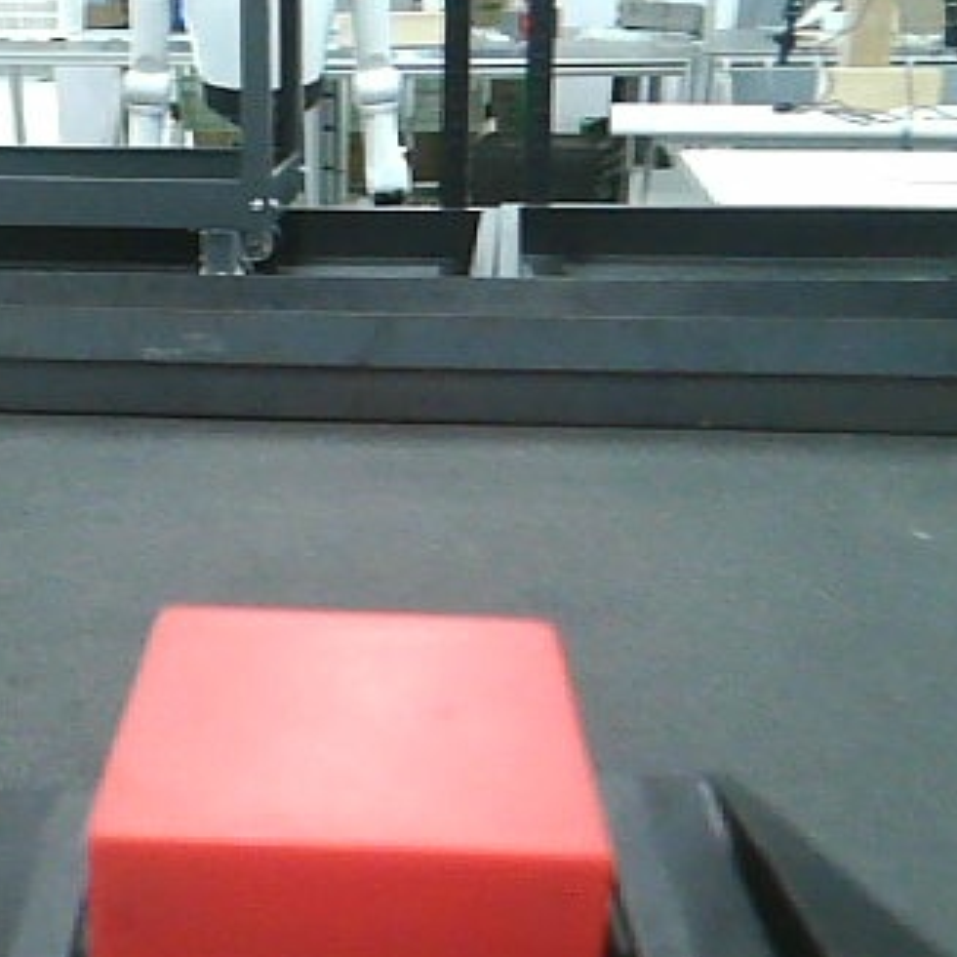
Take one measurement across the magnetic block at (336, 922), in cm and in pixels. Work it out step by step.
Actual span ≈ 3.3 cm
Opposite edges: (85, 914), (611, 932)
Apparent span = √((611 - 85)² + (932 - 914)²) = 526 px
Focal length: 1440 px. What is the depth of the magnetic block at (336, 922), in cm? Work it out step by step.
Distance from the camera = focal length × actual span / apparent span = 1440 × 3.3 / 526 = 9.0 cm
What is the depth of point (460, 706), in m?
0.101
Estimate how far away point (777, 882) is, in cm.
9.5
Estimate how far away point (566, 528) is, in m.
0.814
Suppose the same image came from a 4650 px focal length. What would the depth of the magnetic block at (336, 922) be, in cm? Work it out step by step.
Distance from the camera = focal length × actual span / apparent span = 4650 × 3.3 / 526 = 29.2 cm
